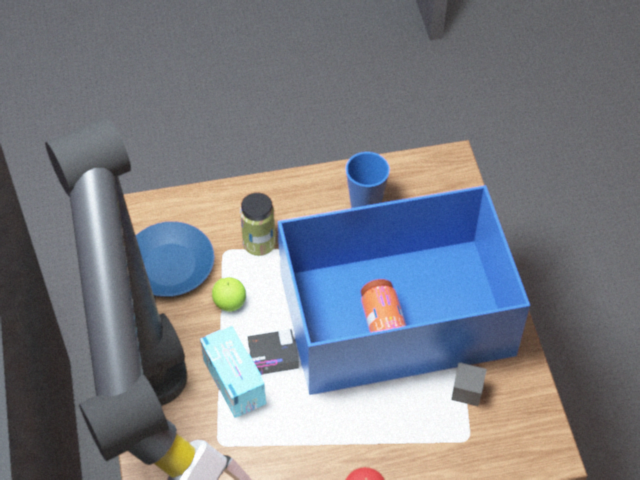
Prompt: Give me the depth of point column 515, row 248. Roughly is fine.
Response: 312 centimetres.

Prompt: Guess how far the block at pixel column 468, row 384 is from the lens. Roughly is fine.
Response: 215 centimetres.

Prompt: what's the real distance the jar at pixel column 258, row 224 to the box at pixel column 233, row 371
Roughly is fine.
Response: 29 centimetres.

